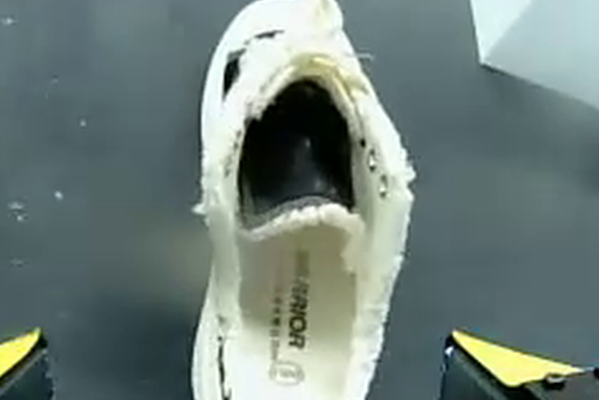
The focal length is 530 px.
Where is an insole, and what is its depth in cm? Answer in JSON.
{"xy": [295, 298], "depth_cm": 23.0}
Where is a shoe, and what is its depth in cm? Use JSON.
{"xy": [308, 172], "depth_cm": 23.0}
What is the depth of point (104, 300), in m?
0.26
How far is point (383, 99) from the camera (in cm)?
35.4
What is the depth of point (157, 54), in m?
0.34
